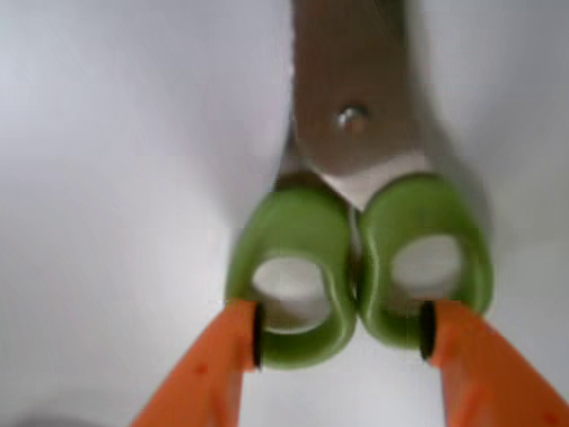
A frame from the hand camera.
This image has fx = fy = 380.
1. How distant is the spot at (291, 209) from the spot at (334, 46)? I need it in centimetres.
2.6
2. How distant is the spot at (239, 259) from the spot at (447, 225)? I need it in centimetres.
3.8
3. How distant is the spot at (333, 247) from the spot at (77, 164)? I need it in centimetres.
4.3
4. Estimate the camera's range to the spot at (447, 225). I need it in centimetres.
6.7
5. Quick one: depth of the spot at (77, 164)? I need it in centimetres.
6.2
